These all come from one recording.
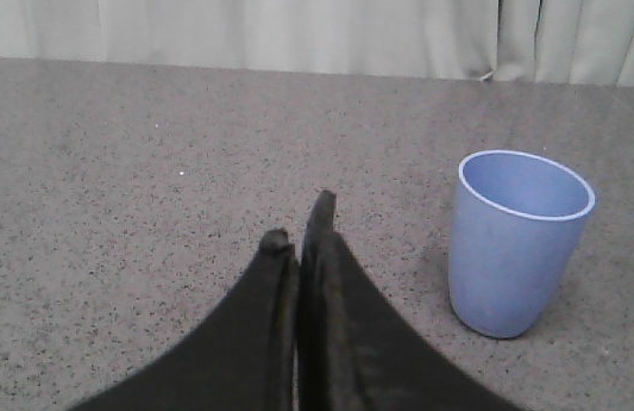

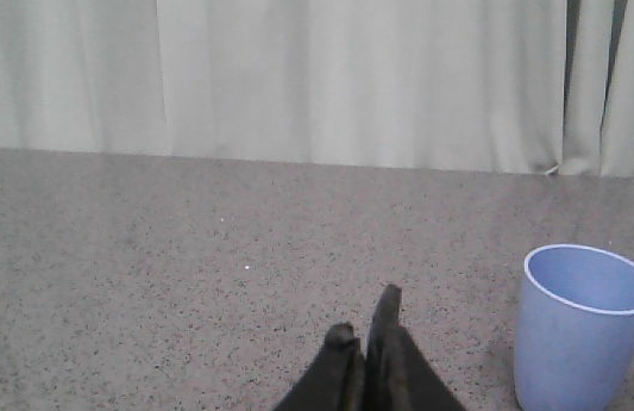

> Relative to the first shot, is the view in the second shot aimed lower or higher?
Higher
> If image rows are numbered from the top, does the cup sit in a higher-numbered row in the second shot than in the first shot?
Yes
